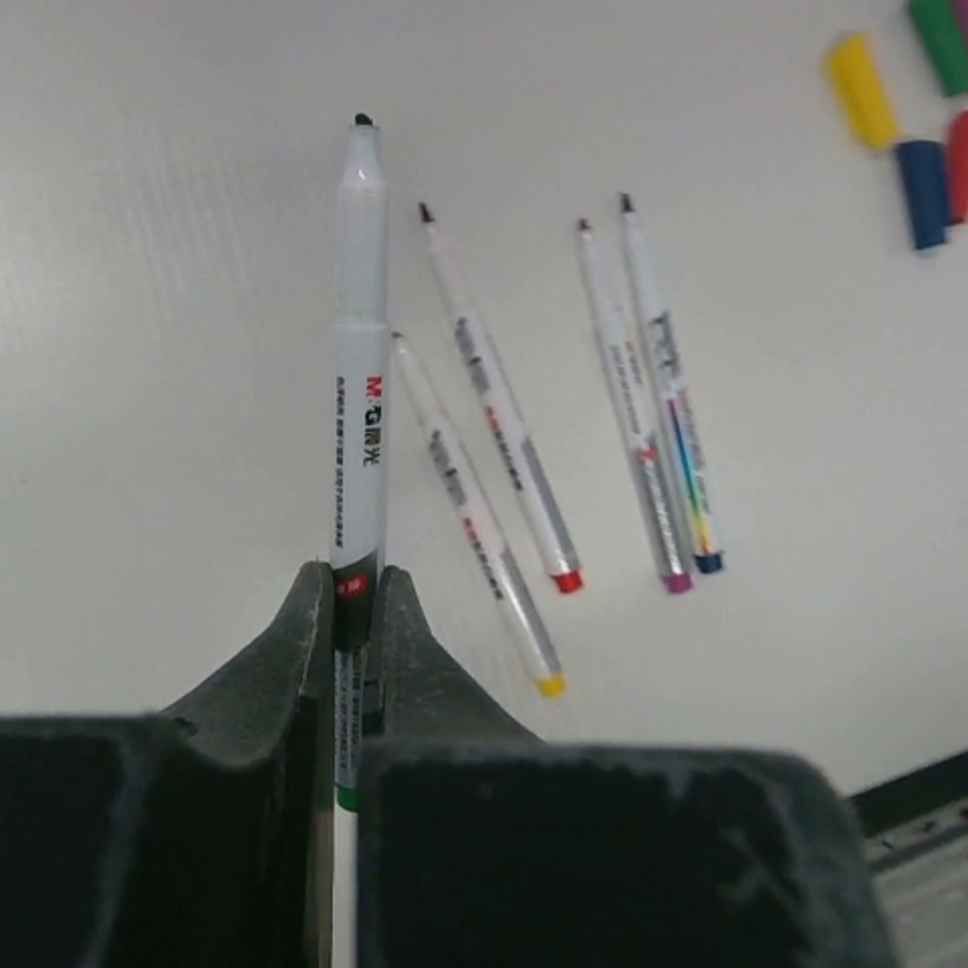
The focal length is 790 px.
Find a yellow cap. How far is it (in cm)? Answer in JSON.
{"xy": [858, 85], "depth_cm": 29.0}
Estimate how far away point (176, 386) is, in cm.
23.5
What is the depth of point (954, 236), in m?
0.311
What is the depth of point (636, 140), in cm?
27.2
